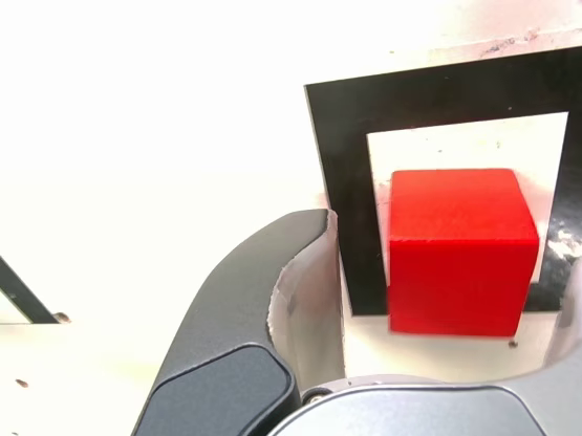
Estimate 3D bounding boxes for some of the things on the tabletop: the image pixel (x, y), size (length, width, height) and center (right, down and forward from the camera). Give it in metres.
- red cube: [464, 244]; [0.039, 0.035, 0.043]; [0.052, 0.009, 0.129] m

